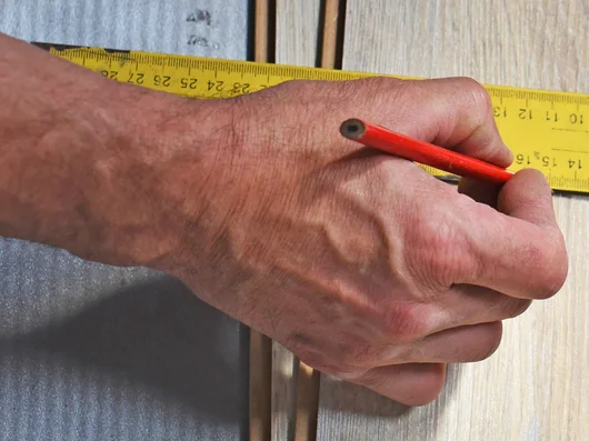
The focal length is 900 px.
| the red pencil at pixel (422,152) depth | 30 cm |
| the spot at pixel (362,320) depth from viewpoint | 32 cm |
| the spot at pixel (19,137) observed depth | 30 cm |
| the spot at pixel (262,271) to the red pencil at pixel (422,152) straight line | 7 cm |
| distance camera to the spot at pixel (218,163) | 31 cm |
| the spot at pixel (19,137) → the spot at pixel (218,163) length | 7 cm |
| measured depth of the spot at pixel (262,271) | 31 cm |
